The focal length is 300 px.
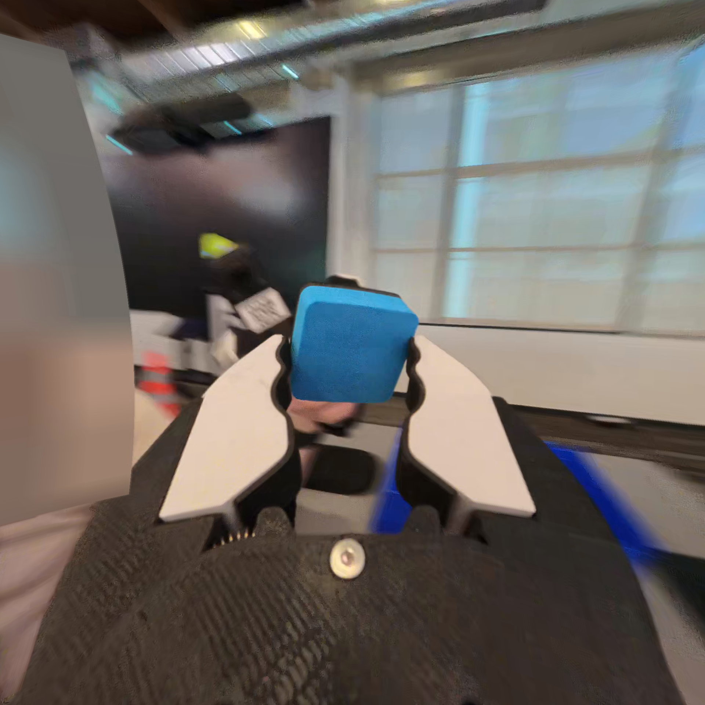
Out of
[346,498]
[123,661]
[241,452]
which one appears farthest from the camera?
[346,498]

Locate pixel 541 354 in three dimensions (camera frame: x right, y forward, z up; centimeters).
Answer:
(169.6, 265.1, -2.1)

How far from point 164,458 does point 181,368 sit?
2186 mm

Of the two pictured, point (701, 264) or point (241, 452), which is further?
point (701, 264)

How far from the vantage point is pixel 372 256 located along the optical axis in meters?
2.929

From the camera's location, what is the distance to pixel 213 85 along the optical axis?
7.536 feet

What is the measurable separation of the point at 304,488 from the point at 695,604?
0.521 m

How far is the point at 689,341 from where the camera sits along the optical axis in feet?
7.784

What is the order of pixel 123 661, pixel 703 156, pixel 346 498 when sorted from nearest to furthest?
pixel 123 661, pixel 346 498, pixel 703 156

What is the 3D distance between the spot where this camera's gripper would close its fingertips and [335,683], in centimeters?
11.8

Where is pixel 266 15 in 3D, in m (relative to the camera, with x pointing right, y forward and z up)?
(-0.556, 1.916, 2.185)

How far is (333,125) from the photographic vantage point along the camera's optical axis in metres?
1.336

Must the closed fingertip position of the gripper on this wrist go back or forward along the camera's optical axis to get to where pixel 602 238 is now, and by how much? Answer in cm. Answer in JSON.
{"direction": "forward", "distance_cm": 228.6}

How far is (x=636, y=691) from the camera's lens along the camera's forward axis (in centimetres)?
4.0

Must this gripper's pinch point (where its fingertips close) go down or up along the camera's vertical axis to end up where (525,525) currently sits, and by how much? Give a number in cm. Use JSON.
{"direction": "down", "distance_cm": 4.1}

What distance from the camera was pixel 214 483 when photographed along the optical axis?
6.6 cm

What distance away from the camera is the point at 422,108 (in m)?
2.570

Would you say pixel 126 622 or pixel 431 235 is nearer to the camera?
pixel 126 622

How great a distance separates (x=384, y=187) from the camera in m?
2.777

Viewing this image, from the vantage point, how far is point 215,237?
5.141ft

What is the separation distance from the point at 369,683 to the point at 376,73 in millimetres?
3498

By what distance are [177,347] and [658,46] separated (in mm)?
3942

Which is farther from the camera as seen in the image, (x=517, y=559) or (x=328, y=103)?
(x=328, y=103)

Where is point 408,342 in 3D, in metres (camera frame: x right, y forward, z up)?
(0.024, 0.129, 0.004)

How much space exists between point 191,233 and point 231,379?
1.829 meters

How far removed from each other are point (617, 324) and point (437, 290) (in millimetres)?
1514

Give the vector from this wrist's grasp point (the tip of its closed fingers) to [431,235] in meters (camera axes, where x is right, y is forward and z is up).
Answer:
(0.736, 2.614, 1.084)
